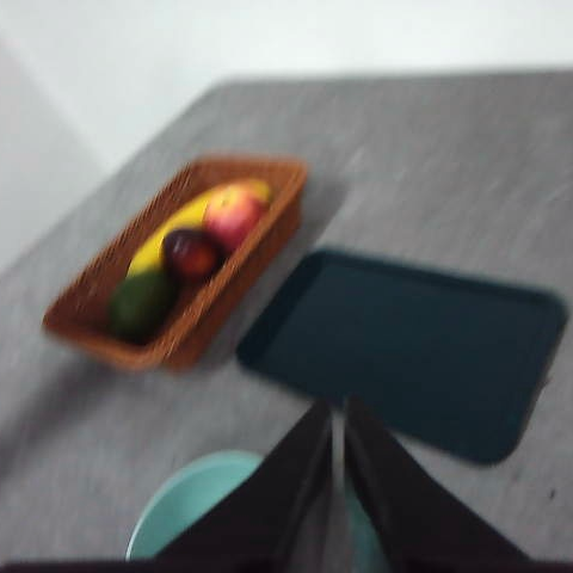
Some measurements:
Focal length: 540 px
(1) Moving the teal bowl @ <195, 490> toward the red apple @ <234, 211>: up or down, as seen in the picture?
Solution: up
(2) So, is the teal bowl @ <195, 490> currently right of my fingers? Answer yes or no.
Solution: No.
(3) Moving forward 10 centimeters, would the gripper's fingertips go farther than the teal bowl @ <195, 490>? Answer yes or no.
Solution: No.
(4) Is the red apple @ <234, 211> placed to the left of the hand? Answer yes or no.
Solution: Yes.
